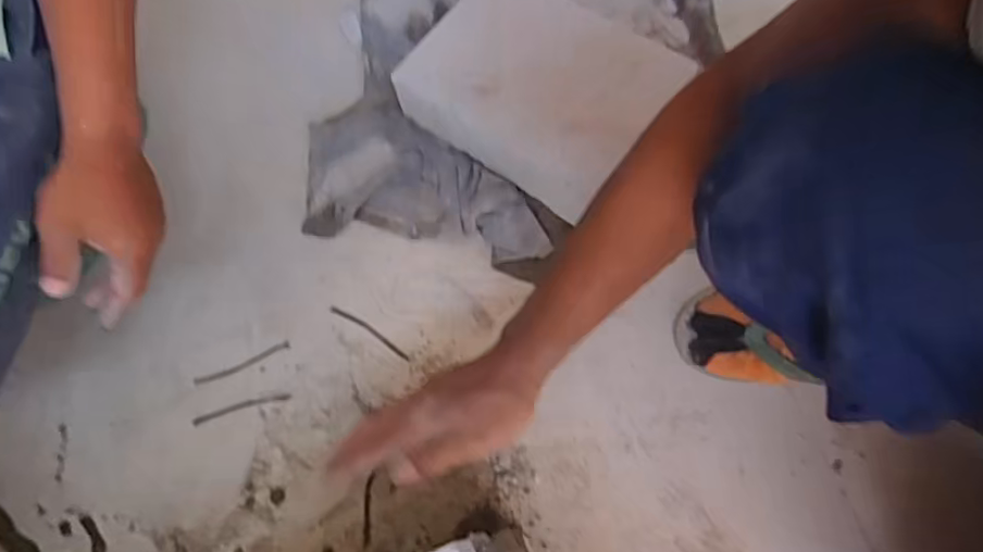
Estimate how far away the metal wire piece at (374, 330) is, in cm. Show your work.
Edges: (331, 305), (409, 357)
Real span ≈ 10.0 cm
Span in pixels = √((409 − 331)² + (357 − 305)²) = 94 px
Focal length ≈ 630 px
Distance from the camera = focal length × real span / span in pixels = 630 × 10.0 / 94 = 67.0 cm
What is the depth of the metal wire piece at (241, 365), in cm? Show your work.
Edges: (194, 384), (290, 344)
Real span ≈ 10.4 cm
Span in pixels = √((290 − 194)² + (384 − 344)²) = 104 px
Distance from the camera = focal length × real span / span in pixels = 630 × 10.4 / 104 = 63.0 cm
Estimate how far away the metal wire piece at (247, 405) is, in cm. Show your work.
Edges: (192, 422), (290, 393)
Real span ≈ 10.4 cm
Span in pixels = √((290 − 192)² + (422 − 393)²) = 102 px
Distance from the camera = focal length × real span / span in pixels = 630 × 10.4 / 102 = 64.2 cm
